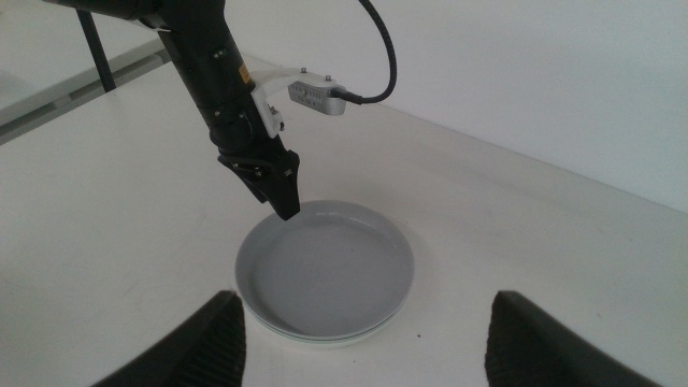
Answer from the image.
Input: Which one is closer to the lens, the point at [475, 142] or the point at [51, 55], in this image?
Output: It looks like the point at [475, 142] is nearer.
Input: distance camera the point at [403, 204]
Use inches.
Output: Estimated at 23.9 inches.
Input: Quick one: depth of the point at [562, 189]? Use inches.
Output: 24.7 inches or so.
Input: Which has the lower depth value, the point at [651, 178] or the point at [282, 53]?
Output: That would be the point at [651, 178].
